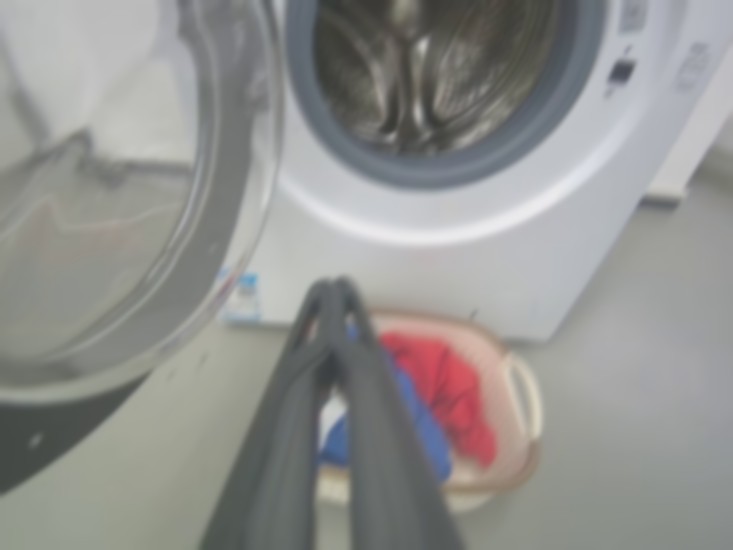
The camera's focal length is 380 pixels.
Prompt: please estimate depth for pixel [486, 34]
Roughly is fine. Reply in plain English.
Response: I'd estimate 658 mm.

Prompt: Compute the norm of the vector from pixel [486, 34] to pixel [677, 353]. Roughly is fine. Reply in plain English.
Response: Just about 724 mm.

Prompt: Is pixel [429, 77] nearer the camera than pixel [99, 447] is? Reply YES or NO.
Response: NO

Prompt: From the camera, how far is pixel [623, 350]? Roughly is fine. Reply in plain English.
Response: The depth is 753 mm.

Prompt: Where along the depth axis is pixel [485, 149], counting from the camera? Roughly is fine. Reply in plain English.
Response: Its depth is about 491 mm.

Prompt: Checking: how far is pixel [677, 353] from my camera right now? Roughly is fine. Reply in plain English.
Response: Pixel [677, 353] sits about 758 mm away.

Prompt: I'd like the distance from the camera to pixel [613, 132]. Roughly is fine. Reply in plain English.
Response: Approximately 458 mm.

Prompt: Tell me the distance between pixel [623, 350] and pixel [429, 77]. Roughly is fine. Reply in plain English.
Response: Just about 670 mm.

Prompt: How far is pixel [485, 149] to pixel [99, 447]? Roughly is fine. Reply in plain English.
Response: Approximately 680 mm.

